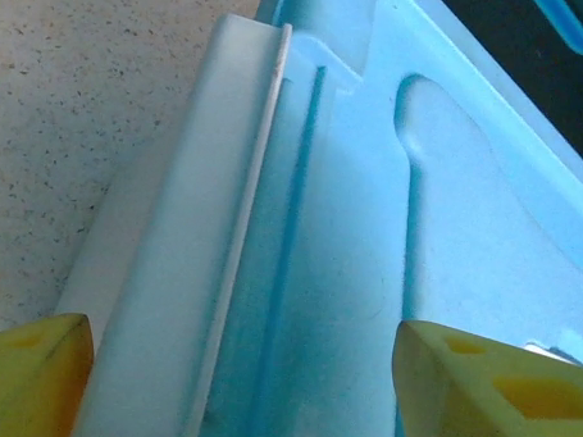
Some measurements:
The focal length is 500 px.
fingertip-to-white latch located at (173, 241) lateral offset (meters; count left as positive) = 0.01
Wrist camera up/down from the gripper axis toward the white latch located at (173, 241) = up
